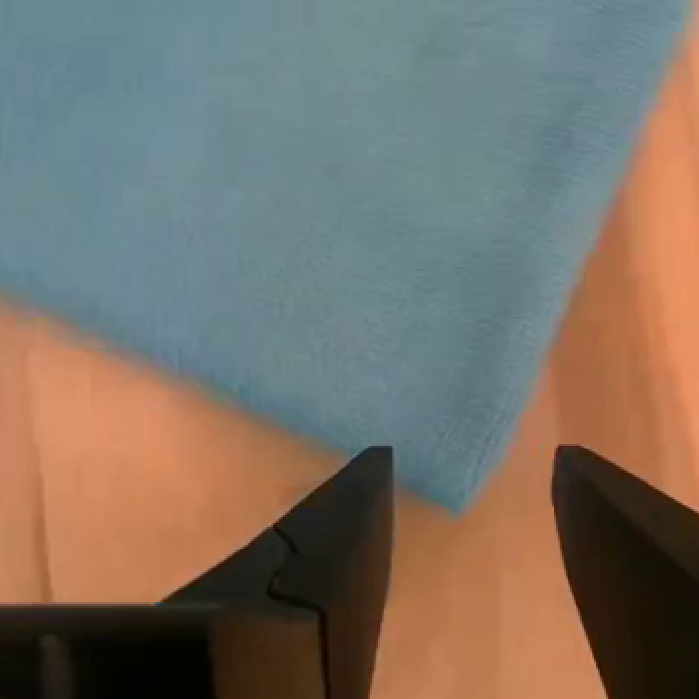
fingertip distance (the sky blue towel located at (x=280, y=185)): 0.075 m
